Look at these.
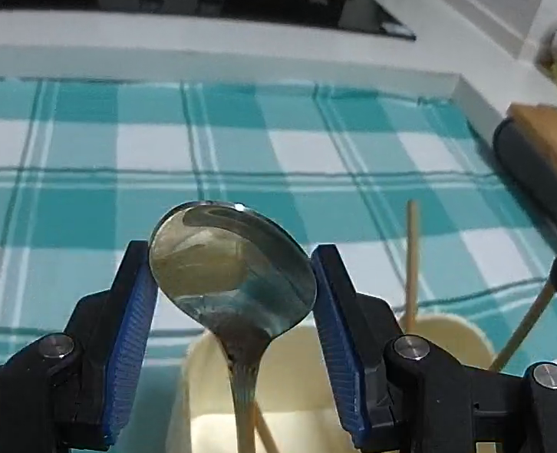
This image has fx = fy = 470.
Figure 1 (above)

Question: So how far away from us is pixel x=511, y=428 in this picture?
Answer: 0.074 m

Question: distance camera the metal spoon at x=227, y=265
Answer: 0.111 m

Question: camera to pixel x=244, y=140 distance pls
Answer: 0.506 m

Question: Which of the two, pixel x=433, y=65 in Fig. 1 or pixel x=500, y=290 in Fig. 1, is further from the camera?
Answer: Pixel x=433, y=65 in Fig. 1

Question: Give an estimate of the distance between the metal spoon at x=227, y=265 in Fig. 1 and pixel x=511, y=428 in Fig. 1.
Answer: 0.072 m

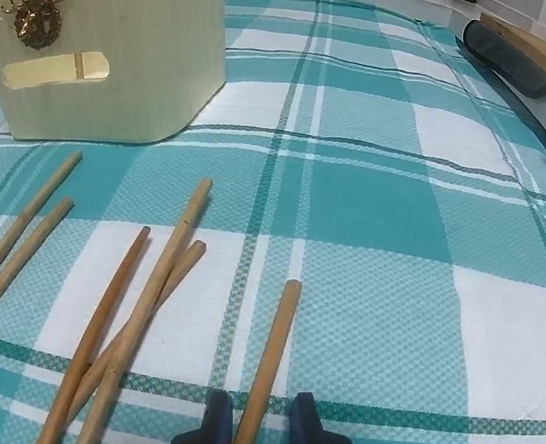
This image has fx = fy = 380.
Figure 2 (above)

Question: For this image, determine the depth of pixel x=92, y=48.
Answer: 0.180 m

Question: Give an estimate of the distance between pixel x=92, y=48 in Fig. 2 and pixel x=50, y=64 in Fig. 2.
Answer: 0.038 m

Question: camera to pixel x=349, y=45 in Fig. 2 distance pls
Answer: 0.401 m

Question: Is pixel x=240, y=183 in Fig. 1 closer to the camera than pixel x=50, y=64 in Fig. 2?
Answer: No

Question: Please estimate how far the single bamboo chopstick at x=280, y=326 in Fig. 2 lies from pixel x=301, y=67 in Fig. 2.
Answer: 0.268 m

